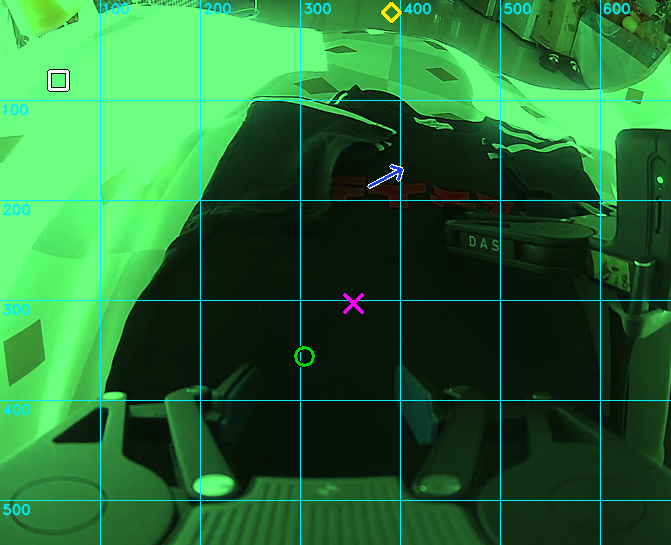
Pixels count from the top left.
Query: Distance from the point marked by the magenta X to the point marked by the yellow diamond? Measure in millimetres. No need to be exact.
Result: 2499
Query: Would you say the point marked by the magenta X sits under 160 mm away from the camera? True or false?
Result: false
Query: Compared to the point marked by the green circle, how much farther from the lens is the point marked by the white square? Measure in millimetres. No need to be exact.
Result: 181
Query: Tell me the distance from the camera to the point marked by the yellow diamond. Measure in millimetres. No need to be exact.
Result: 2027
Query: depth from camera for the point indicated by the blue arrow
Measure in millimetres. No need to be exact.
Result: 303
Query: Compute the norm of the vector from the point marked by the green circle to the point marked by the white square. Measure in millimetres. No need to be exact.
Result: 524
